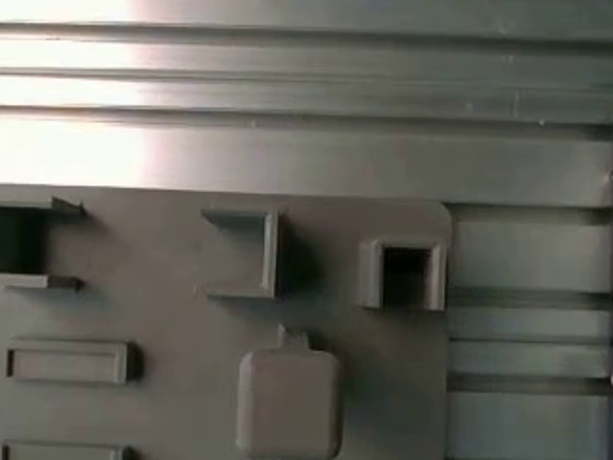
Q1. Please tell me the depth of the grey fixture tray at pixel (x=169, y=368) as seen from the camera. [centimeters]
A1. 34.5

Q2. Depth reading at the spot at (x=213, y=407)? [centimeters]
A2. 34.4

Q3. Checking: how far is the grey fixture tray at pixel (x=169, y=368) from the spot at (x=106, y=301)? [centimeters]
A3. 4.3

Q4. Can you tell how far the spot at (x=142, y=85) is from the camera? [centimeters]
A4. 36.3

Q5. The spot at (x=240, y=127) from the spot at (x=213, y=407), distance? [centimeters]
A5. 13.1

